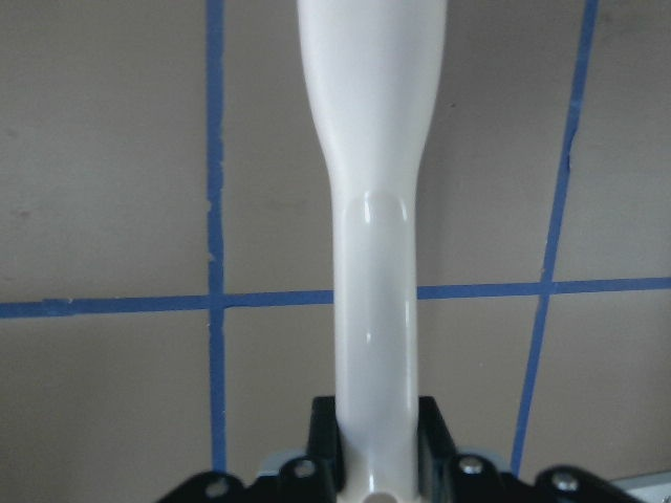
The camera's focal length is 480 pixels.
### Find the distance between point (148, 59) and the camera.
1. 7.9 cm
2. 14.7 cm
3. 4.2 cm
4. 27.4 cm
4.

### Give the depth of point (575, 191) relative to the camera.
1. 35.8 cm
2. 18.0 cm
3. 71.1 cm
1.

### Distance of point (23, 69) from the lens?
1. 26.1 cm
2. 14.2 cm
1.

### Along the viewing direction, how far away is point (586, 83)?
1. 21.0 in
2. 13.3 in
2.

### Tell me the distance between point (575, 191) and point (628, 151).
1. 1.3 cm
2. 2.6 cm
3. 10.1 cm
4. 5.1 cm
4.

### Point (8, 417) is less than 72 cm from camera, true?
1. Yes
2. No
1.

